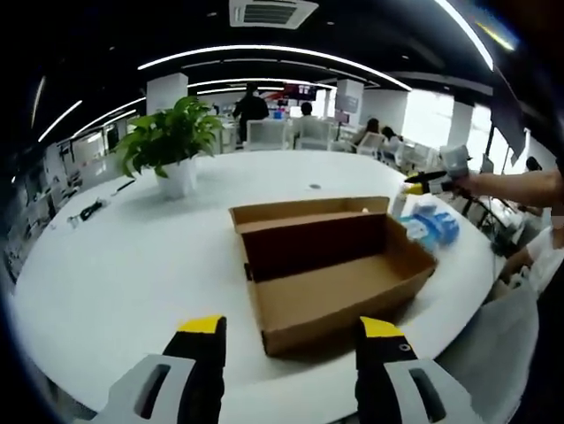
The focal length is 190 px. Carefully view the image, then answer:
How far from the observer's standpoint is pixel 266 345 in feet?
0.560

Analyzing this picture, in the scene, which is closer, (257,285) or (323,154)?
(257,285)

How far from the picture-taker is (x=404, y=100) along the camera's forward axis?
3.774 meters

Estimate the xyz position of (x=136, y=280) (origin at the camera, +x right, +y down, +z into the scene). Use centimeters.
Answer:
(-28.8, 12.2, 26.8)

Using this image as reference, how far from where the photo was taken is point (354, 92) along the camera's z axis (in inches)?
184.44

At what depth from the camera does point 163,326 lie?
204 millimetres

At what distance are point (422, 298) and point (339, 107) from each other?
3820 millimetres

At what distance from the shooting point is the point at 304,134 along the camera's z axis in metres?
2.639

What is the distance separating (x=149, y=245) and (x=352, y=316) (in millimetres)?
432

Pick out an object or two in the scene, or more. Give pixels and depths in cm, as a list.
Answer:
- white table (133, 257): 31.7 cm
- blue soft pack (433, 226): 40.1 cm
- shoe box (331, 265): 33.2 cm
- potted plant (171, 145): 45.0 cm

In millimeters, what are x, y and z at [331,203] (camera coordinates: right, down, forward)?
(130, -24, 481)

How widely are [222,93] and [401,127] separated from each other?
221.58 inches

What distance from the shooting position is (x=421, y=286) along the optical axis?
0.244m

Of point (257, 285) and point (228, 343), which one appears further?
point (257, 285)

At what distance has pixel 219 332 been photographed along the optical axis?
0.264 ft

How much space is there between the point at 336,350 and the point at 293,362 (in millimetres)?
61

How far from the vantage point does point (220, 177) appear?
2.291 ft

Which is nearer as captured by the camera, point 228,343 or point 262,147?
point 228,343
